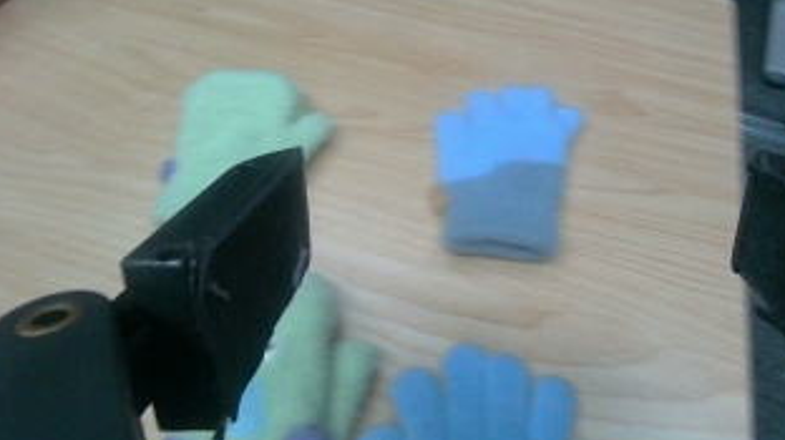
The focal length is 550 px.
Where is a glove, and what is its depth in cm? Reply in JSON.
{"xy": [496, 413], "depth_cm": 22.1}
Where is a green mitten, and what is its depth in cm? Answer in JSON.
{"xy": [247, 119], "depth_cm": 30.9}
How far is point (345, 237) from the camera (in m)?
0.284
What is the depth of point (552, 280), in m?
0.274
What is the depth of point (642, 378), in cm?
24.3
